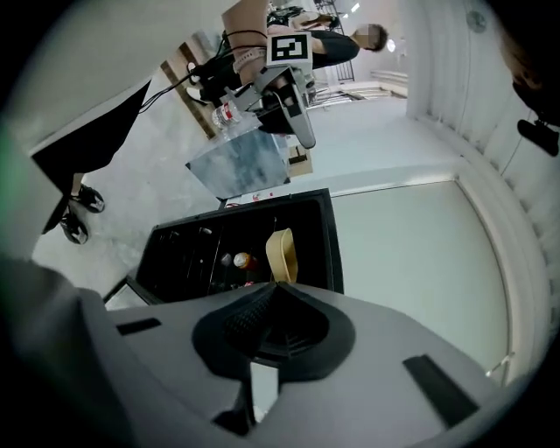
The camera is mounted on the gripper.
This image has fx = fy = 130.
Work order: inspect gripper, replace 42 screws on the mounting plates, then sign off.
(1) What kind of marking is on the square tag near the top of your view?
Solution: A blocky black-and-white pattern
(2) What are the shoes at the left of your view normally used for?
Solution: They are worn to protect and cover a person's feet.
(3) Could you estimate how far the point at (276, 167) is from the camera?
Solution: 99.0 cm
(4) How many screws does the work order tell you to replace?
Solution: 42 screws
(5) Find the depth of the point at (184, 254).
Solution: 65.6 cm
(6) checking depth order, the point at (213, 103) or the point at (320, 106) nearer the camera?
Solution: the point at (213, 103)
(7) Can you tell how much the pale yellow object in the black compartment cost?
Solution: No, the photo can't show that.
